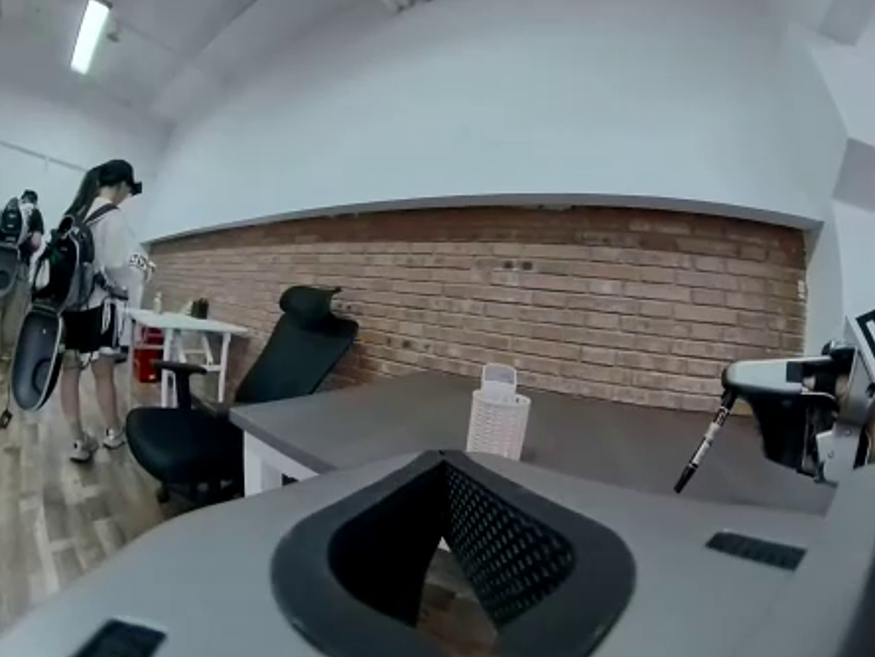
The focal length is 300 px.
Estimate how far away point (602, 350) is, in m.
0.961
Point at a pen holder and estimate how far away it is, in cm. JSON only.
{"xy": [499, 419], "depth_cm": 40.0}
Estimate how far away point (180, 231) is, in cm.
221.2
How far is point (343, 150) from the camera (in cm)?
138.9
